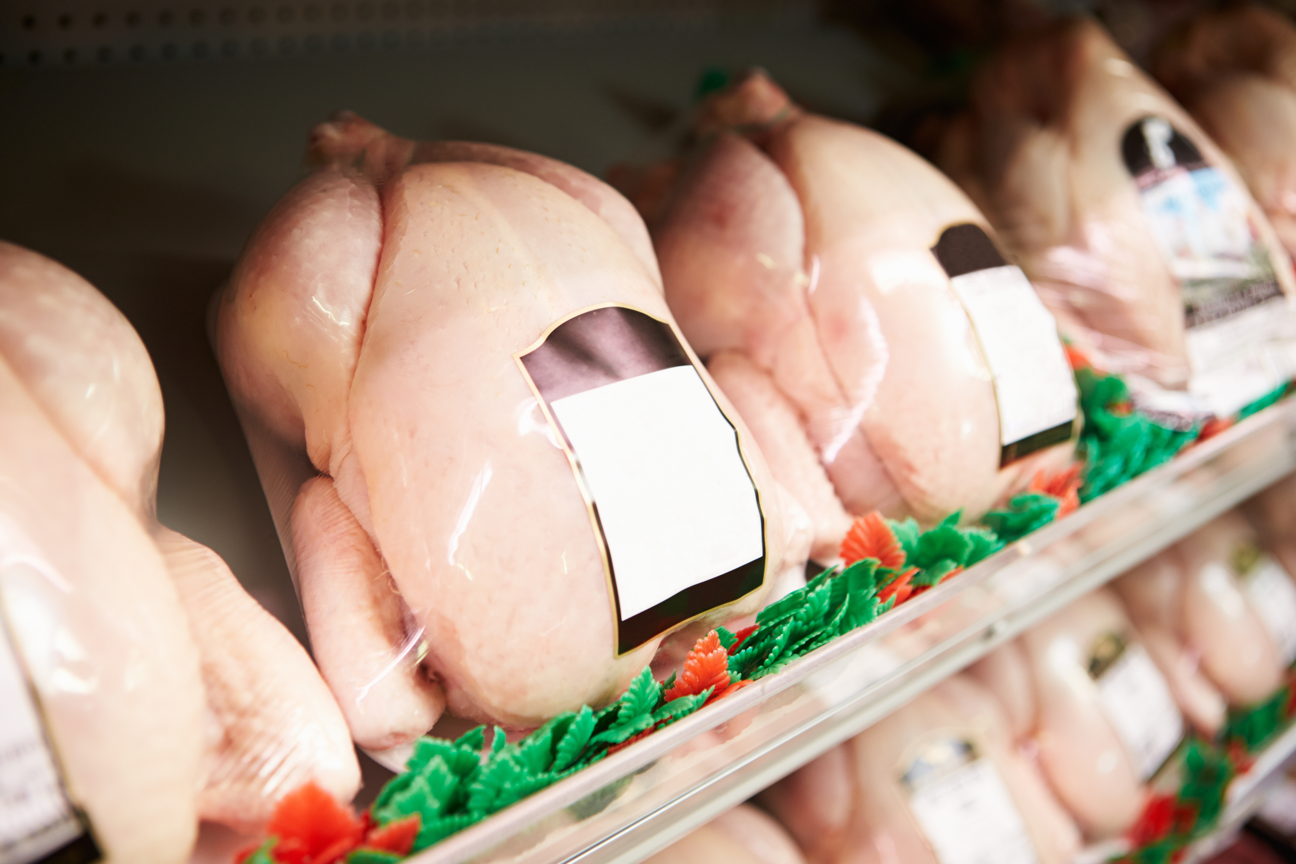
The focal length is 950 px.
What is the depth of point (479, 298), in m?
0.35
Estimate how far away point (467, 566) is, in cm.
32.7
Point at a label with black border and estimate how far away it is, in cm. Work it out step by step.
Position in the image: (649, 468)
Endpoints: (587, 310), (706, 610)
Span in pixels = sqrt((706 - 587)^2 + (610 - 310)^2) = 323 px
Physical span: about 11.8 cm
Depth = focal length * physical span / span in pixels = 950 * 11.8 / 323 = 34.7 cm
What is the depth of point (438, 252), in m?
0.35
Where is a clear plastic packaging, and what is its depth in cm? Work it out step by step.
Position in the image: (485, 435)
Endpoints: (324, 125), (614, 694)
Span in pixels = sqrt((614 - 324)^2 + (694 - 125)^2) = 639 px
Physical span: about 23.1 cm
Depth = focal length * physical span / span in pixels = 950 * 23.1 / 639 = 34.3 cm
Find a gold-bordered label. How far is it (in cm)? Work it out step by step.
Position in the image: (620, 368)
Endpoints: (583, 308), (697, 617)
Span in pixels = sqrt((697 - 583)^2 + (617 - 308)^2) = 329 px
Physical span: about 12.1 cm
Depth = focal length * physical span / span in pixels = 950 * 12.1 / 329 = 34.9 cm
